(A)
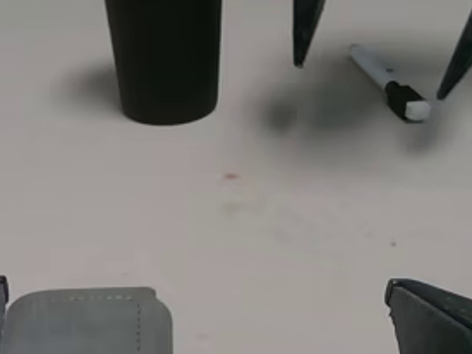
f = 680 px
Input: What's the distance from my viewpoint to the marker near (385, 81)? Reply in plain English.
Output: Approximately 42.9 centimeters.
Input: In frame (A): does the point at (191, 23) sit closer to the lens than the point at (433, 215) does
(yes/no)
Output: no
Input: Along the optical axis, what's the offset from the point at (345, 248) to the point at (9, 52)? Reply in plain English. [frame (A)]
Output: Roughly 22.7 centimeters.
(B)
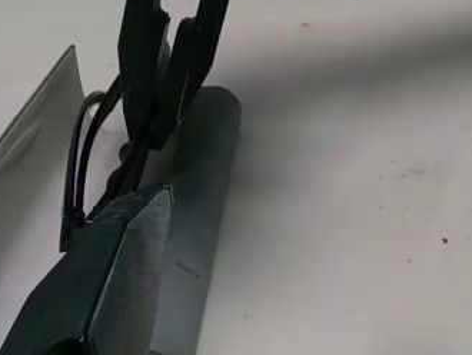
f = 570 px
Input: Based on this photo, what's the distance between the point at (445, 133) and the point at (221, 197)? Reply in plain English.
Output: 11.8 centimeters or so.
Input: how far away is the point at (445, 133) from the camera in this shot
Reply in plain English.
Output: 26.8 centimeters or so.
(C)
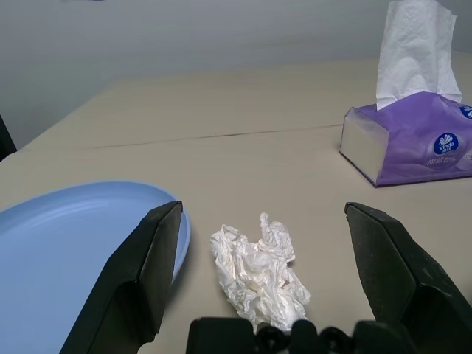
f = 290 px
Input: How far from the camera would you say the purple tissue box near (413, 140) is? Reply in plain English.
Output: The purple tissue box near (413, 140) sits about 27.0 centimeters away.
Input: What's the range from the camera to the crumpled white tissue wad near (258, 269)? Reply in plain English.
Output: Roughly 16.9 centimeters from the viewpoint.
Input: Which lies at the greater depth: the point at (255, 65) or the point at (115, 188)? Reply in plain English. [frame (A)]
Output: The more distant is the point at (255, 65).
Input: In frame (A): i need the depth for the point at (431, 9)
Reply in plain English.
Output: Maybe 56.6 centimeters.
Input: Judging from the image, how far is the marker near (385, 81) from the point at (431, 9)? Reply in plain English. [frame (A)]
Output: Roughly 16.7 centimeters in a straight line.
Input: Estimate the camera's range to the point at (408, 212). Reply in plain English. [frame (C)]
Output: Around 25.6 centimeters.
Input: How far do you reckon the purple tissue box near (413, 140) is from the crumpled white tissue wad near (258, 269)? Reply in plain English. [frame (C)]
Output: It comes to 20.4 centimeters.
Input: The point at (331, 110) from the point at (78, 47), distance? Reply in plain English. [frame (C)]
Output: I get 116.0 centimeters.
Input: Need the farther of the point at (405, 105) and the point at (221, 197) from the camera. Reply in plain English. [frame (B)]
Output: I think the point at (405, 105).
